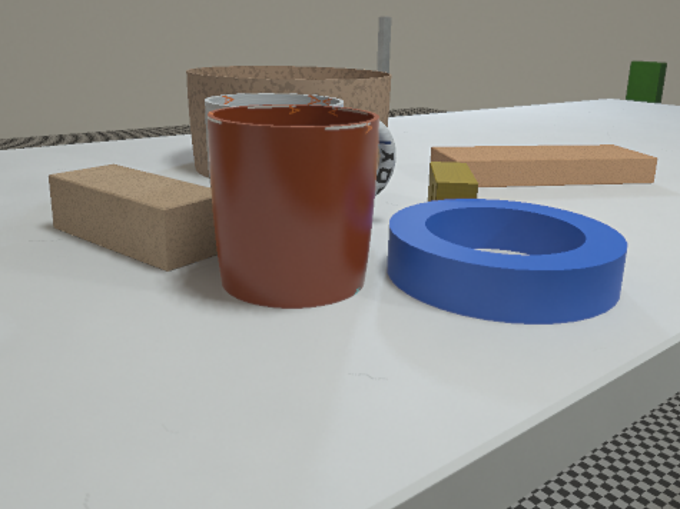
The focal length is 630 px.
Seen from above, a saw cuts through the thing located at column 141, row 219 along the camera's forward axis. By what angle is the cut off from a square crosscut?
38°

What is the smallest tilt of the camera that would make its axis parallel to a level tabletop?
20°

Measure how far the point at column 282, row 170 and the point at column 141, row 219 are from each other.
9.9 cm

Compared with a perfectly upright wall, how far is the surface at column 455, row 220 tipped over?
0°

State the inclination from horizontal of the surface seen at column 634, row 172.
90°

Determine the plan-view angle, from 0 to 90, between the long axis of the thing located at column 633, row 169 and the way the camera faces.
79°

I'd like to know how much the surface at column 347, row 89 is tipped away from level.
89°

